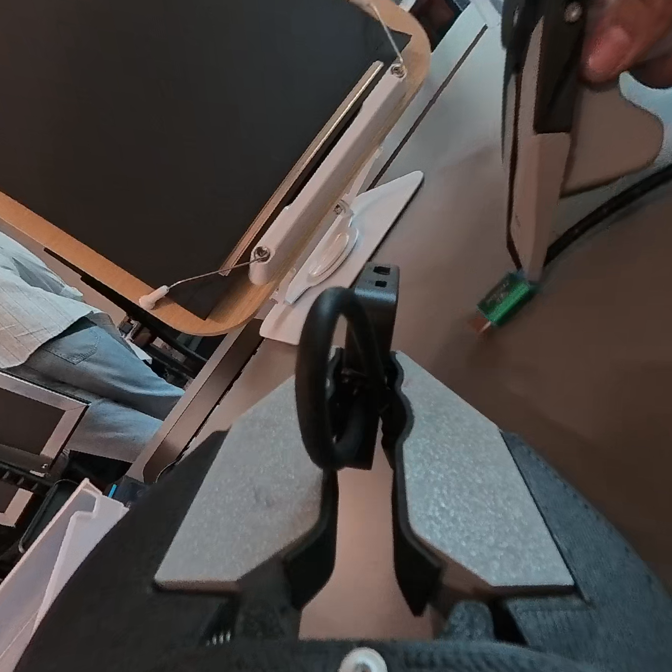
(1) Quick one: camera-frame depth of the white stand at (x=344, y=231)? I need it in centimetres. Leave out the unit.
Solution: 50.2
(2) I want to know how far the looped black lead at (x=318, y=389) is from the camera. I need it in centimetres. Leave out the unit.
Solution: 7.8
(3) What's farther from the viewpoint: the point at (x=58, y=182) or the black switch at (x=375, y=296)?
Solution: point at (x=58, y=182)
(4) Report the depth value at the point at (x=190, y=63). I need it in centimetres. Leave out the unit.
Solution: 36.8
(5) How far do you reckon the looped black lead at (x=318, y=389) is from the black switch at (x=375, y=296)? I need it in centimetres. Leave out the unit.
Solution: 4.7
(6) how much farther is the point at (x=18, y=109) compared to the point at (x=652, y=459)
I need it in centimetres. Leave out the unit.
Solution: 24.0
